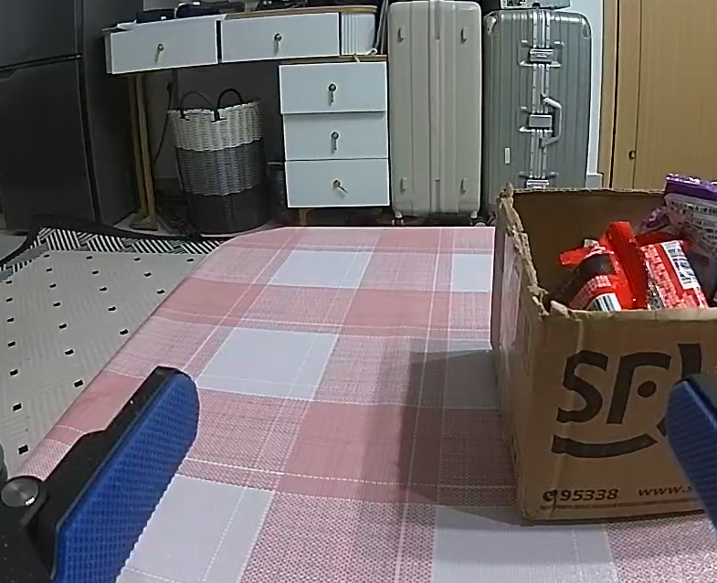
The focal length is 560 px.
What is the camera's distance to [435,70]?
2.21 m

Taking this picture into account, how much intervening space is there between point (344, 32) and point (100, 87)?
112.1cm

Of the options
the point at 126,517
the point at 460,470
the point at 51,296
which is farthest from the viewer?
the point at 51,296

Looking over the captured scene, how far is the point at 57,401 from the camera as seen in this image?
1.30 m

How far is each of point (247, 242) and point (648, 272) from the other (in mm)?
507

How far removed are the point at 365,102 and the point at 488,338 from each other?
2.01 metres

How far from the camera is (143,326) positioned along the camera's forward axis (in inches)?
19.10

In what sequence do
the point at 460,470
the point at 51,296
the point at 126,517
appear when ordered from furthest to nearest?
1. the point at 51,296
2. the point at 460,470
3. the point at 126,517

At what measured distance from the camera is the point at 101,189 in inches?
91.39

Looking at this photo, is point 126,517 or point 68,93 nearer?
point 126,517

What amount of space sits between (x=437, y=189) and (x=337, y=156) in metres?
0.46

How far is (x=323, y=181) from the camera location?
244.8 cm

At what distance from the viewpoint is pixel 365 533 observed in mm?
272

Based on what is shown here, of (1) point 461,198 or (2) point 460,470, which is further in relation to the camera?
(1) point 461,198

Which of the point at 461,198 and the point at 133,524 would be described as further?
the point at 461,198

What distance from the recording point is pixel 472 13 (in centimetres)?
209.0

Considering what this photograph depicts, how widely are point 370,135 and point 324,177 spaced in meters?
0.28

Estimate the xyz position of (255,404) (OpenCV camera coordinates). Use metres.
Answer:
(-0.072, 0.079, 0.383)

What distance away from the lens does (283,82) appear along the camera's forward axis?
88.81 inches

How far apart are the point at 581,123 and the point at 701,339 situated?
7.731ft

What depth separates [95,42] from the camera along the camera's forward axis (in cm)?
208.9

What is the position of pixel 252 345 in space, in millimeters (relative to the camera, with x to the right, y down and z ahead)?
(-87, 45, 456)

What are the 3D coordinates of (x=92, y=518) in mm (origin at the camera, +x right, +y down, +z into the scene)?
(-41, 36, 75)
